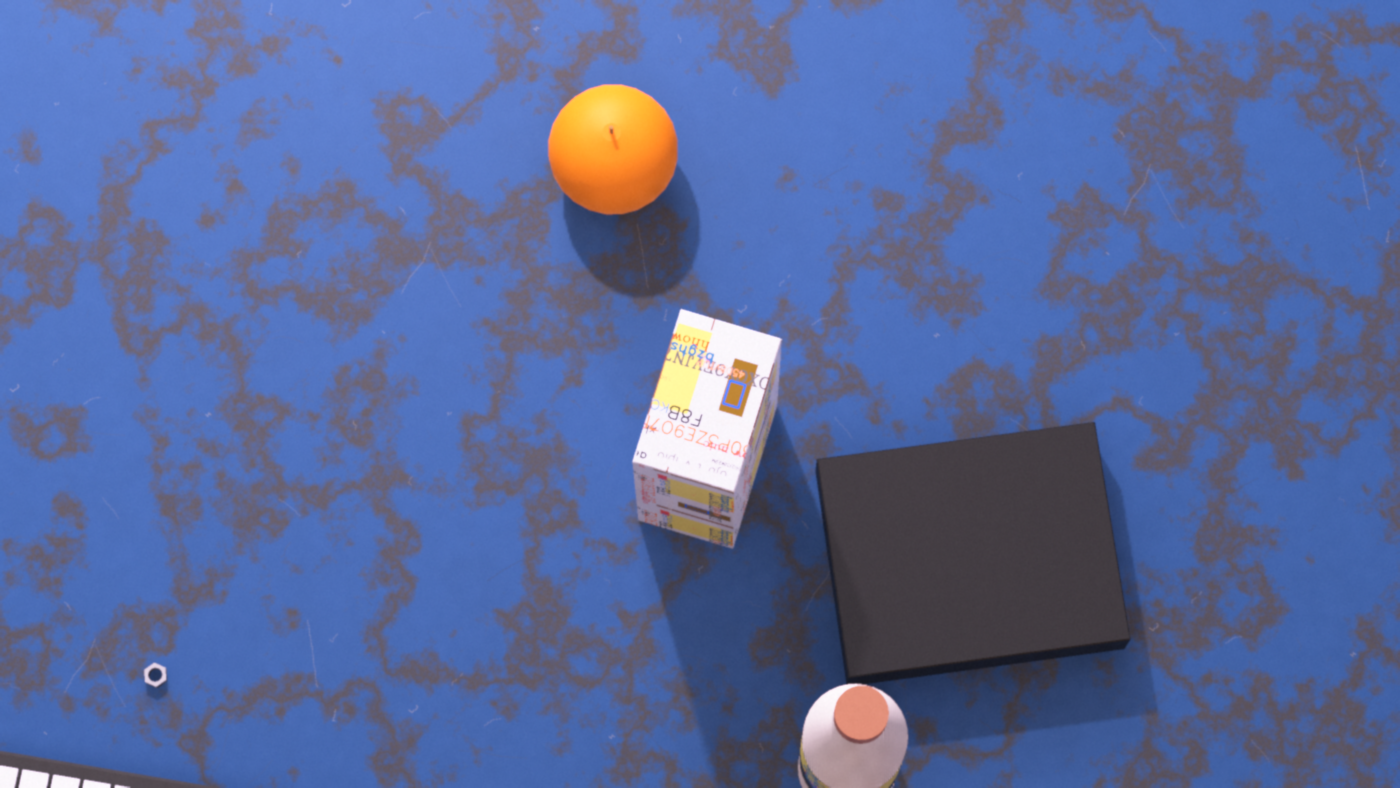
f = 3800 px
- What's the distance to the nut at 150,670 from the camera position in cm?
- 232 centimetres, roughly.
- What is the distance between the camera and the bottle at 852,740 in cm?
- About 209 centimetres from the camera.
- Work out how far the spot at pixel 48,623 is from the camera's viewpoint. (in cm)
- Maybe 233 centimetres.
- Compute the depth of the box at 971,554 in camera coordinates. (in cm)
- Close to 230 centimetres.
